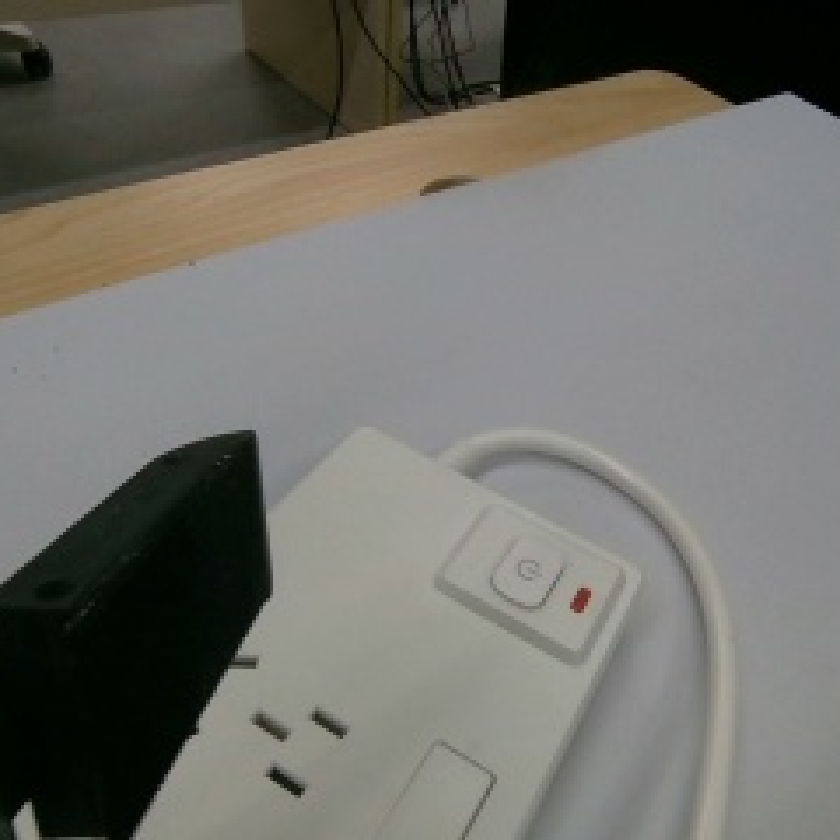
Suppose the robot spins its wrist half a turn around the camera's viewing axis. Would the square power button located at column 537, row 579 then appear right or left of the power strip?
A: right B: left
B
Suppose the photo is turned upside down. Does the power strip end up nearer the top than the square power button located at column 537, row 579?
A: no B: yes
B
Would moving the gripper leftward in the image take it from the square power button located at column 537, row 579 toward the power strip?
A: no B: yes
B
